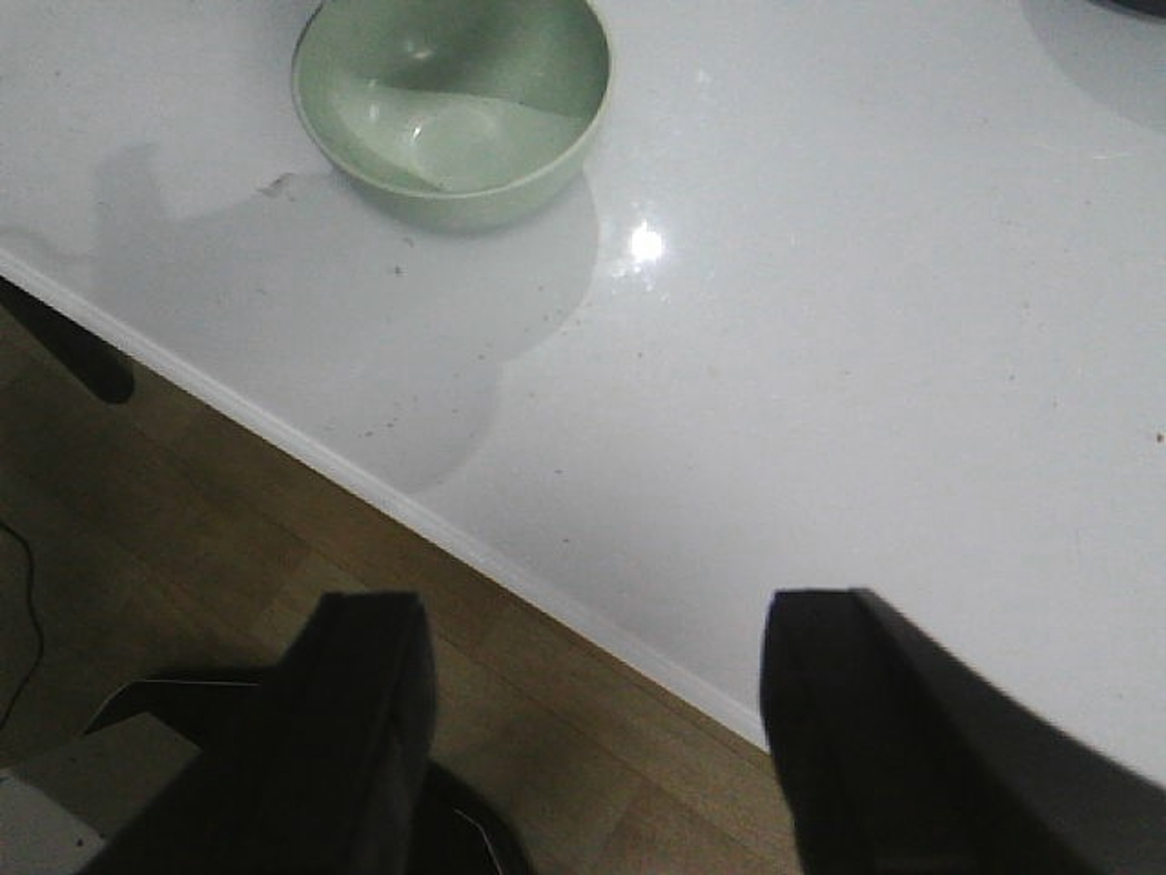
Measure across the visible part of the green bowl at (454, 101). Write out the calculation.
Actual size ~ 12.4 cm
Opposite edges: (299, 116), (598, 116)
Size in the image = 598 - 299 = 299 px
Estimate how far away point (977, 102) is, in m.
0.447
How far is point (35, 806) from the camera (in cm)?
67.1
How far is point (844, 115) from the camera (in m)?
0.443
